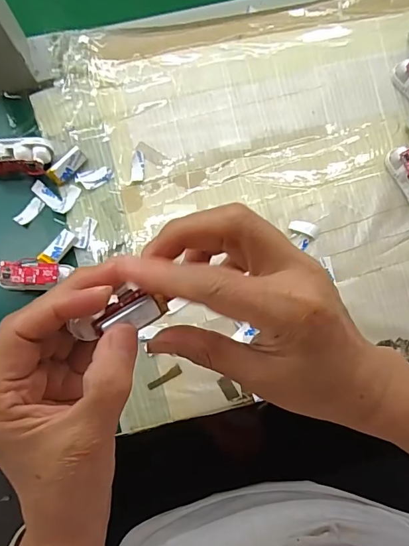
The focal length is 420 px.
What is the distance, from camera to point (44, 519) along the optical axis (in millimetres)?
200

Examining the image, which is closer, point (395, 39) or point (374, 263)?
point (374, 263)

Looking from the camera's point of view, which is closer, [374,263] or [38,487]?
[38,487]

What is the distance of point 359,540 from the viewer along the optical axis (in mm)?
331

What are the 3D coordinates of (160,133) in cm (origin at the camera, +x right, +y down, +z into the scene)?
(-3.6, -11.3, 38.8)

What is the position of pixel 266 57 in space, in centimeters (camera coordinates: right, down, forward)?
(5.6, -18.1, 40.2)

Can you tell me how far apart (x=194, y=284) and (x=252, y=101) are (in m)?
0.254

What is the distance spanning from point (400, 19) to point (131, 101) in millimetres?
247

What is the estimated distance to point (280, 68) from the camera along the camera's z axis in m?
0.400

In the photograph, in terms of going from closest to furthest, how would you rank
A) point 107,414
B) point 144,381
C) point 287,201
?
point 107,414
point 144,381
point 287,201

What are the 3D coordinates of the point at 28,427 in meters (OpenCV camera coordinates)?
(-0.081, 0.072, 0.192)

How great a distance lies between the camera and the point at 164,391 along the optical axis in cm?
33.2

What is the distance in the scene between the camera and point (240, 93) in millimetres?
395

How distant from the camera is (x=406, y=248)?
1.171 ft

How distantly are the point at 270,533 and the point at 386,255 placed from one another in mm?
261

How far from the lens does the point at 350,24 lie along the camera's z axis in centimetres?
40.9

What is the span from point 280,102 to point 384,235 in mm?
145

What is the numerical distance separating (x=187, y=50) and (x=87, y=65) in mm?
85

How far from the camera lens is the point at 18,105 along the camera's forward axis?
0.409m

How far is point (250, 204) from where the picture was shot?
370mm

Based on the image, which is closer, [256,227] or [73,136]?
[256,227]

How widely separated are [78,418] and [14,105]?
0.317m

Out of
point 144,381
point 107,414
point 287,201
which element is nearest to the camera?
point 107,414
